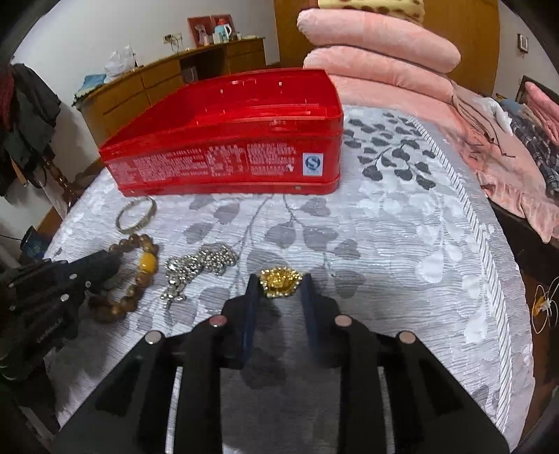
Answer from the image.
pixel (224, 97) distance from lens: 30.6 centimetres
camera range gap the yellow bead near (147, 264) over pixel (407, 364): 8.3 centimetres
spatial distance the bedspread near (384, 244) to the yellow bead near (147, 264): 17.1 centimetres
